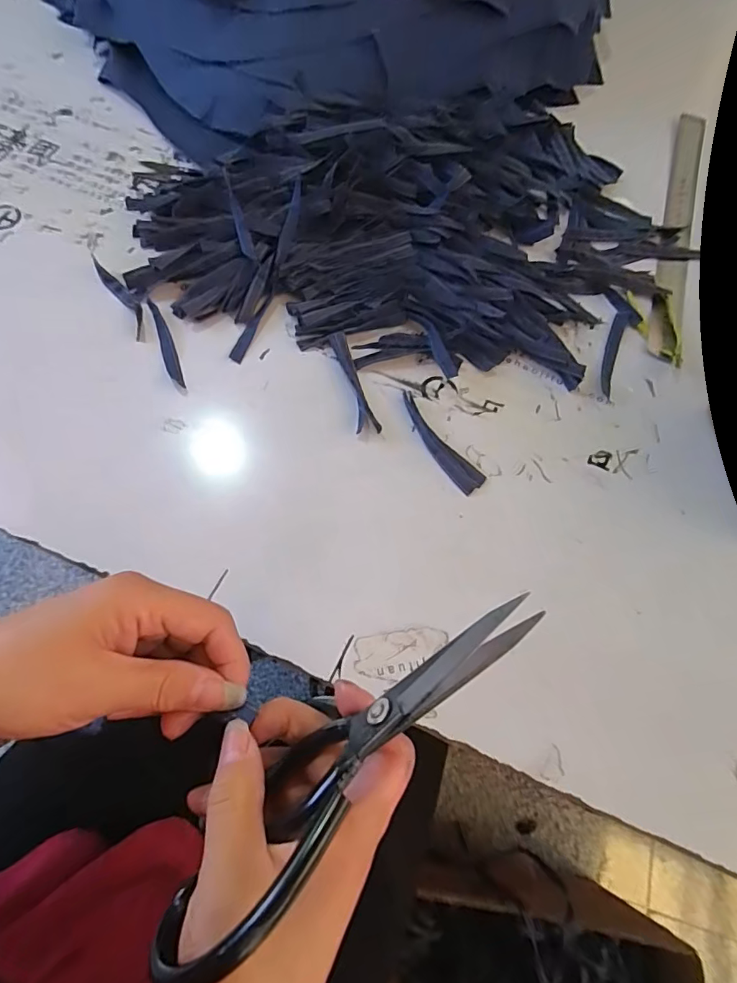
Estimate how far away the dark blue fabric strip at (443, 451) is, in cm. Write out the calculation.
Edge pixels: (402, 397), (482, 485)
Actual size ≈ 8.6 cm
Size in pixels = √((482 − 402)² + (485 − 397)²) = 119 px
Focal length ≈ 500 px
Distance = focal length × actual size ÷ size in pixels = 500 × 8.6 ÷ 119 = 36.1 cm
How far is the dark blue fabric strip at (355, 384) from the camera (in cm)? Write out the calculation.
Edge pixels: (337, 333), (377, 433)
Actual size ≈ 8.1 cm
Size in pixels = √((377 − 337)² + (433 − 333)²) = 108 px
Distance = focal length × actual size ÷ size in pixels = 500 × 8.1 ÷ 108 = 37.5 cm
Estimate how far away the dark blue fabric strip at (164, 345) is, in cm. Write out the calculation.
Edge pixels: (155, 303), (179, 390)
Actual size ≈ 6.9 cm
Size in pixels = √((179 − 155)² + (390 − 303)²) = 90 px
Distance = focal length × actual size ÷ size in pixels = 500 × 6.9 ÷ 90 = 38.3 cm
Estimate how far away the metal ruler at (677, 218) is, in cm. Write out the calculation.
Edge pixels: (687, 113), (661, 360)
Actual size ≈ 23.0 cm
Size in pixels = √((687 − 661)² + (360 − 113)²) = 248 px
Distance = focal length × actual size ÷ size in pixels = 500 × 23.0 ÷ 248 = 46.4 cm
